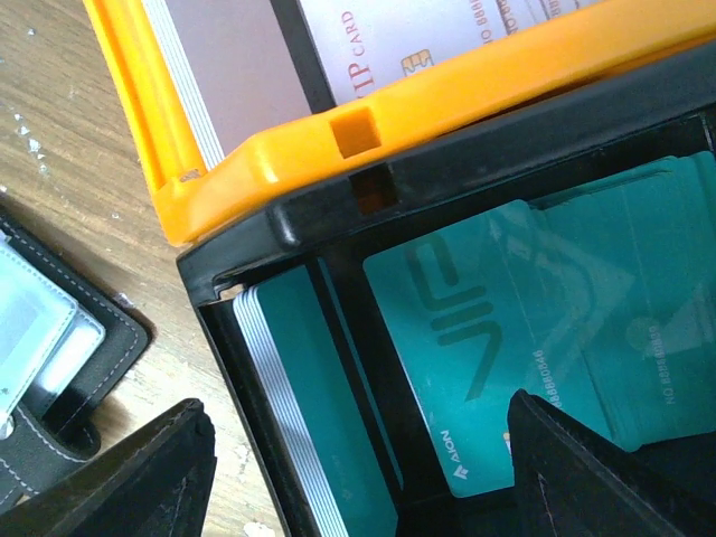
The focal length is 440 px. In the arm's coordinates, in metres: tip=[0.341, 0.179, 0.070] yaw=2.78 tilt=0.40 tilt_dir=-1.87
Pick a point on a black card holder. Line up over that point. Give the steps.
Black card holder: pixel (43, 450)
Spot straight below the gripper: (366, 357)
Offset right in the picture ≈ -0.106 m
Offset up in the picture ≈ -0.027 m
Picture right, in the arm's axes = (cos(yaw), sin(yaw)) = (cos(2.78), sin(2.78)) = (-0.935, 0.354)
Picture up, in the arm's axes = (-sin(yaw), cos(yaw)) = (-0.354, -0.935)
Move = offset right × picture right + offset up × picture up = -0.106 × (-0.935, 0.354) + (-0.027) × (-0.354, -0.935) = (0.109, -0.012) m
New position = tip + move = (0.341, 0.179) + (0.109, -0.012) = (0.450, 0.167) m
Length of the move = √(0.109² + (-0.012)²) = 0.110 m
Lined up before the move (within 0.02 m)? 0.110 ≥ 0.02, so no
